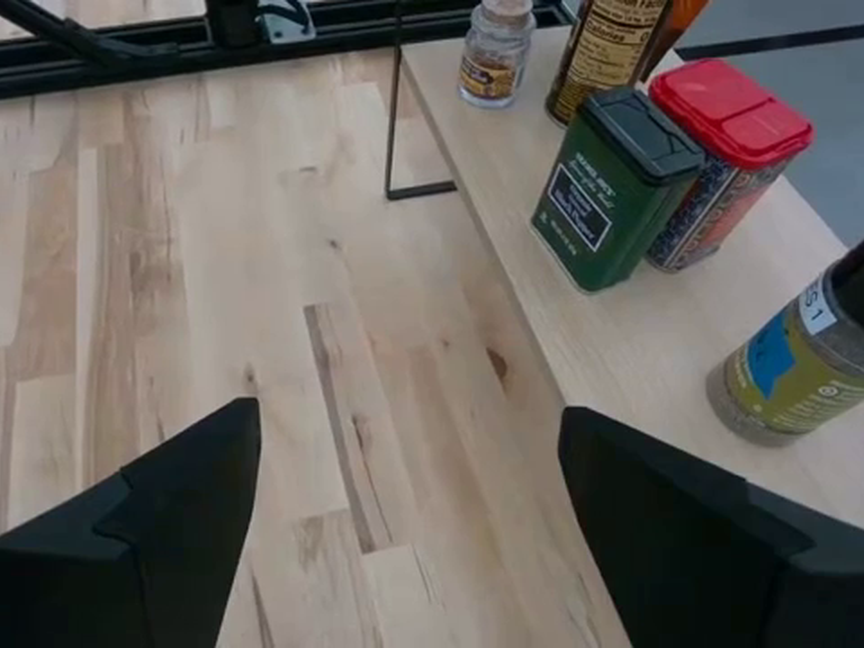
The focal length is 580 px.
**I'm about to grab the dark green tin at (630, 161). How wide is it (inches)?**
Best guess: 2.3 inches.

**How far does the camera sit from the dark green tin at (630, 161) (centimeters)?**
24.7 centimeters or so.

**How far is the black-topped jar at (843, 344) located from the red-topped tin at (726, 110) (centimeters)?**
approx 11.9 centimeters

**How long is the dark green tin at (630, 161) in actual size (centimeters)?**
Probably 8.4 centimeters.

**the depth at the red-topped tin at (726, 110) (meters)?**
It's roughly 0.262 meters from the lens.

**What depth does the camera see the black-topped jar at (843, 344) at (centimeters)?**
Close to 20.5 centimeters.

